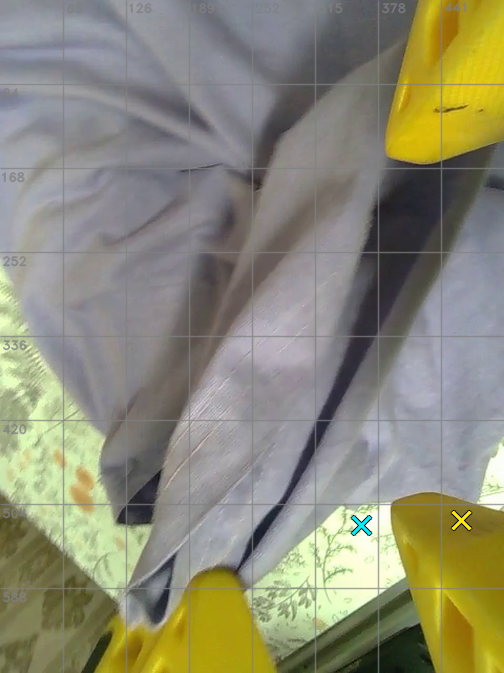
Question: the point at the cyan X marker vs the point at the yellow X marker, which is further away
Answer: point at the cyan X marker

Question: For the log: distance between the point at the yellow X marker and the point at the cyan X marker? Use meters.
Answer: 0.235

